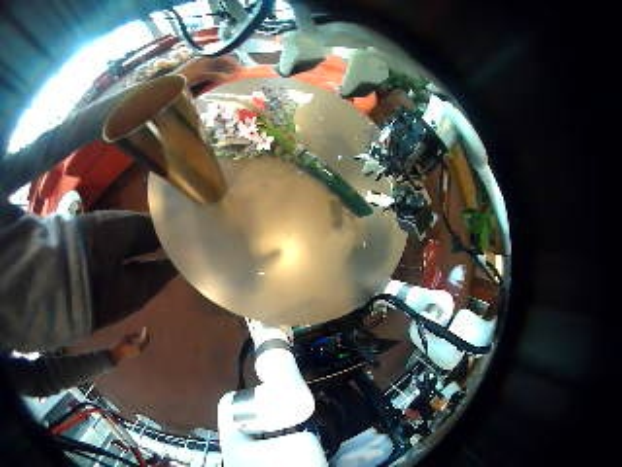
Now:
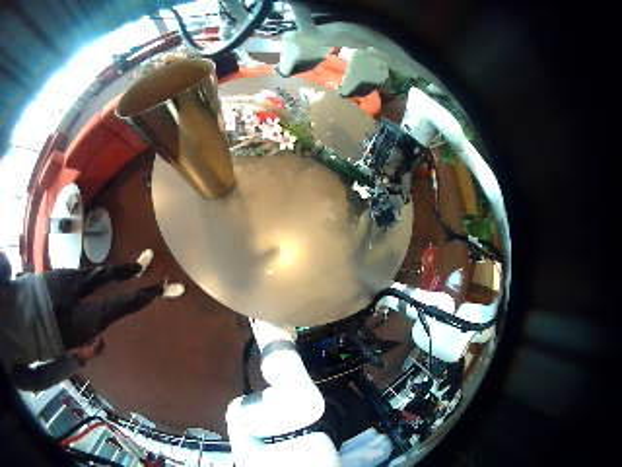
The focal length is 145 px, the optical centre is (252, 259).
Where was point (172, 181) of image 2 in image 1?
[165, 190]
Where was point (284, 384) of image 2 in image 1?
[276, 381]
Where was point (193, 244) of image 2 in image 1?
[189, 248]
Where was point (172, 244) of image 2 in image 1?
[168, 248]
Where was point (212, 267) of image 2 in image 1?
[207, 270]
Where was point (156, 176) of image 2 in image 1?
[151, 184]
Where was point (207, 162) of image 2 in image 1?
[195, 172]
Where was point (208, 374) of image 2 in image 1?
[210, 374]
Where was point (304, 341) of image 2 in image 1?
[300, 340]
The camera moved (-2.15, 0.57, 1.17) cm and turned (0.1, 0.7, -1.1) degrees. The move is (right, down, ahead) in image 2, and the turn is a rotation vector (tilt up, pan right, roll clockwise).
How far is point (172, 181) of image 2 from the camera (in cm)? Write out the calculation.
Match in image 1: (165, 190)
Lens distortion: too large to triangulate
Estimated depth ≈ 32.1 cm
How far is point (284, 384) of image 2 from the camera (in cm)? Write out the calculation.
Match in image 1: (276, 381)
Lens distortion: too large to triangulate
Estimated depth ≈ 19.6 cm
